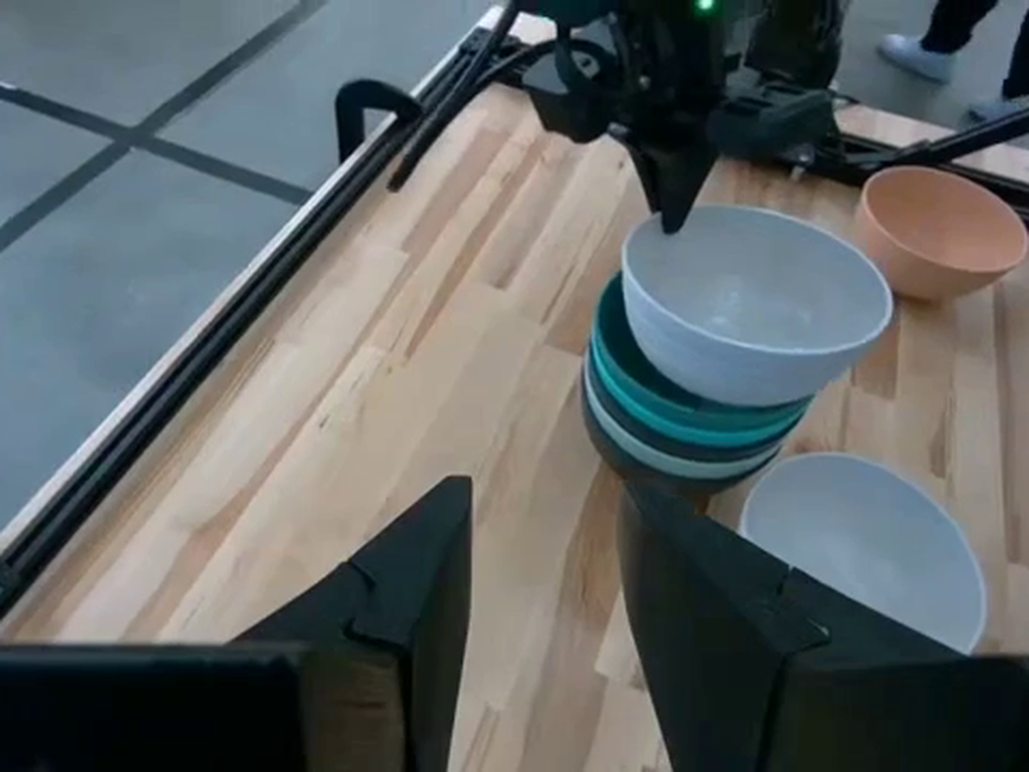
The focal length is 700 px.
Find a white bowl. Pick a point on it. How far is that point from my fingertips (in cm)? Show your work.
Where the fingertips would meet: pixel (557, 513), depth: about 11.0 cm
White bowl: pixel (757, 297), depth: about 44.7 cm
Forward = object depth - fingertip depth = 44.7 - 11.0 = 33.7 cm
Right of the fingertips: about 16.1 cm
Down from the fingertips: about -8.0 cm
Straight-line distance = sqrt(forward^2 + right^2 + down^2) = sqrt(33.7^2 + 16.1^2 + (-8.0)^2) = 38.2 cm
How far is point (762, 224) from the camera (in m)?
0.453
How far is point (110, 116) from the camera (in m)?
2.166
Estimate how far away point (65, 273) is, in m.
1.755
